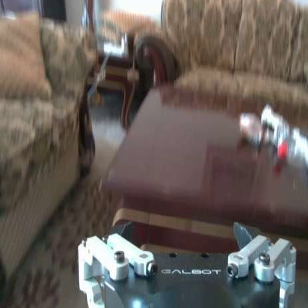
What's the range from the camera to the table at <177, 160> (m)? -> Depth: 0.605 meters.
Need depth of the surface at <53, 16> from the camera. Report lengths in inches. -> 89.8 inches or so.
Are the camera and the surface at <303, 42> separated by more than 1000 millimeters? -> yes
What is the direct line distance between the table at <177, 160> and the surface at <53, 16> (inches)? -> I'd say 89.1 inches.
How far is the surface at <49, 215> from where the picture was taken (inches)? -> Maybe 42.2 inches.
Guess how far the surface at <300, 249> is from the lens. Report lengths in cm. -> It's roughly 50.6 centimeters from the lens.
